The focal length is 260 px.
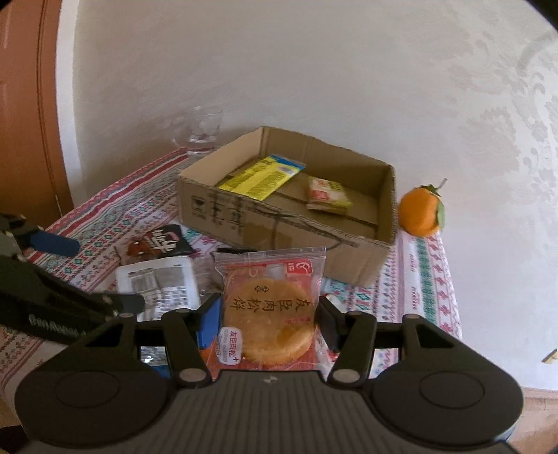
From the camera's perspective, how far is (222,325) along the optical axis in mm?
126

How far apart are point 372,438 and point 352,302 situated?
0.24m

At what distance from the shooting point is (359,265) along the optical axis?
253 mm

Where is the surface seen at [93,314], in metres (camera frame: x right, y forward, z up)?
(-0.100, 0.120, -0.043)

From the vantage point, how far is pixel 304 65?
1.275ft

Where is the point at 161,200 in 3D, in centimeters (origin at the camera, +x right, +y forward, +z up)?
(-16.1, 36.4, 5.8)

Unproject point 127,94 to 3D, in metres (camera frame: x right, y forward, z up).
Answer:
(-0.383, 0.543, 0.391)

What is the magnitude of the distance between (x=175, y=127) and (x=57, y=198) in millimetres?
590

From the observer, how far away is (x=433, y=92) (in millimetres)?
328

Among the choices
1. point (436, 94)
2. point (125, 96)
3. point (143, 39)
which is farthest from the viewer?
point (125, 96)

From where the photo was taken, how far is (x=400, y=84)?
0.35 m

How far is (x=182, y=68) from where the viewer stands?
464mm

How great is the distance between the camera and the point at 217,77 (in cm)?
45.4

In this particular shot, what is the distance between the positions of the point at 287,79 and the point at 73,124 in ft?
2.57

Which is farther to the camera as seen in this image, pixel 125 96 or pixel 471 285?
pixel 125 96

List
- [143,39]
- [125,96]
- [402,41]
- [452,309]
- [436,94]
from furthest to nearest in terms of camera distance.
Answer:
[125,96] → [143,39] → [436,94] → [402,41] → [452,309]

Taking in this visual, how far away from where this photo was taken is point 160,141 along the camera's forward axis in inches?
23.28

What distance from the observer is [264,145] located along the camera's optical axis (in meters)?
0.48

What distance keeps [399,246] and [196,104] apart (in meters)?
0.49

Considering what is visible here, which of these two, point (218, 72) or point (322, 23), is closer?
point (322, 23)

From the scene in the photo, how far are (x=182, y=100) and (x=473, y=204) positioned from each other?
0.66 metres

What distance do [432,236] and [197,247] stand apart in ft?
1.29

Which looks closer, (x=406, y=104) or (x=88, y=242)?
(x=88, y=242)
